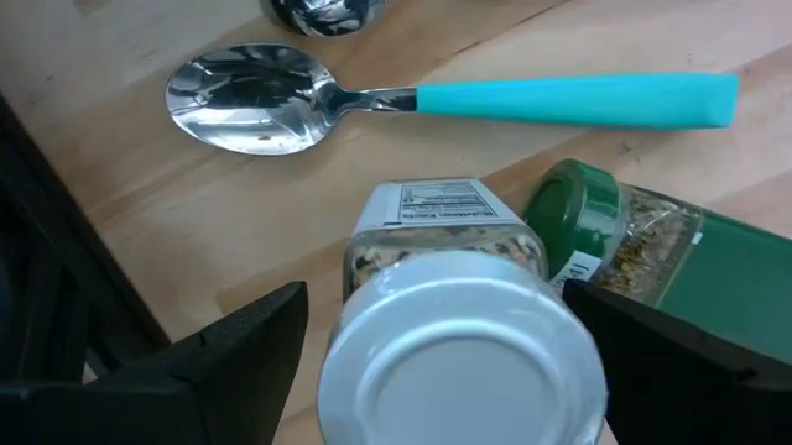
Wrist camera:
Treating the picture as a map oriented with south at the top, which is further south: the spice jar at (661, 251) or the silver lid?
The spice jar.
If this picture were rotated 180 degrees, would the spice jar end up to the right or left of the silver lid?
Left.
If my eyes are on the spice jar and I'm where the camera is, should I glance right or left to spot the silver lid?
Left.
